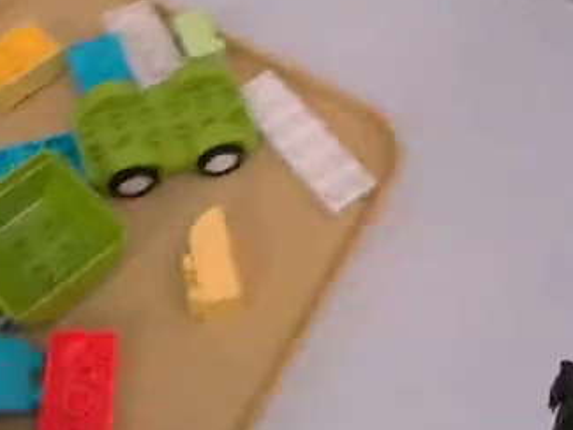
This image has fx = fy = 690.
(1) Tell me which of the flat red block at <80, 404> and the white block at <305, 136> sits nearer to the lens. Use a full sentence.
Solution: In the depth comparison of the flat red block at <80, 404> and the white block at <305, 136>, the closer one is the flat red block.
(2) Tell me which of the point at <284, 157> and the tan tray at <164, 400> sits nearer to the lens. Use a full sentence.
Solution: In the depth comparison of the point at <284, 157> and the tan tray at <164, 400>, the closer one is the tan tray at <164, 400>.
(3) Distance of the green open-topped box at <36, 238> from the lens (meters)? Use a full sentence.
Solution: The green open-topped box at <36, 238> sits 0.331 meters from the camera.
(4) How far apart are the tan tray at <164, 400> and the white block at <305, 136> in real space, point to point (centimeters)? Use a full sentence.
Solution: The direct distance between the tan tray at <164, 400> and the white block at <305, 136> works out to 16.3 centimeters.
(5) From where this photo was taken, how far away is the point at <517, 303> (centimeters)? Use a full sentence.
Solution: The estimated depth of the point at <517, 303> from the camera is 37.5 centimeters.
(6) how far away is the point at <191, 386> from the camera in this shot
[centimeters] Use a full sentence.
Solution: Looking through the camera, the point at <191, 386> is about 33.3 centimeters away.
